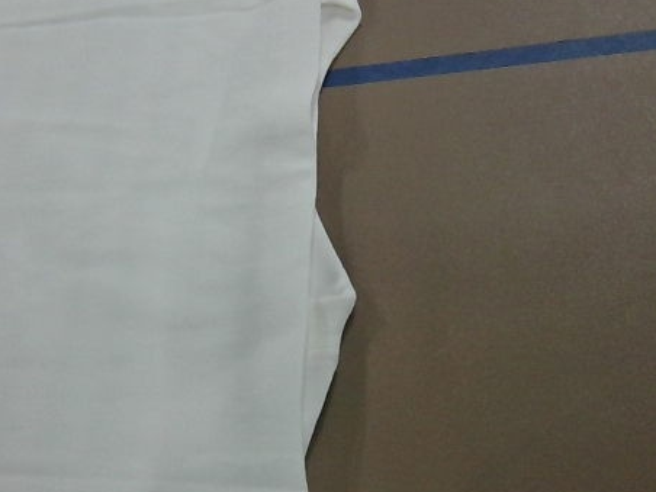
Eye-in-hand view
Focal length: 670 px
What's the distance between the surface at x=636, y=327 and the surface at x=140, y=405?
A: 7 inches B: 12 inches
A

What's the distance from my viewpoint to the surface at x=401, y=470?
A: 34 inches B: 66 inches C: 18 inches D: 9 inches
D

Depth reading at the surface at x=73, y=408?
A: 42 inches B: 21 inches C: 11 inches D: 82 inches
C

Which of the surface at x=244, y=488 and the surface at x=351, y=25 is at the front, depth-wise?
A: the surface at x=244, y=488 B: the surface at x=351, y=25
A

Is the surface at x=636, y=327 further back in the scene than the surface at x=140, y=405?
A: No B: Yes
A

